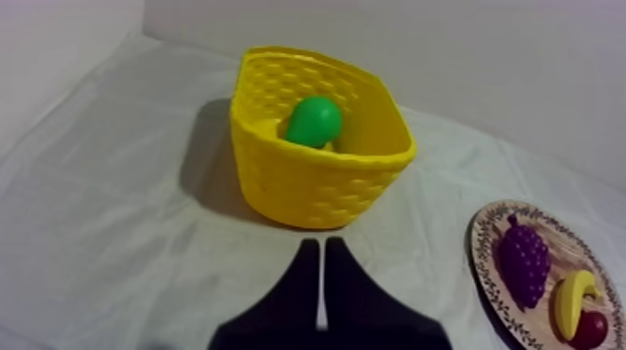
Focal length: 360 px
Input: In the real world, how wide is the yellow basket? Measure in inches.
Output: 6.6 in
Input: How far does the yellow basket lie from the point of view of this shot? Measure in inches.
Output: 12.8 in
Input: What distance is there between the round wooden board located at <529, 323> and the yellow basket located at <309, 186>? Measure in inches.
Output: 12.2 in
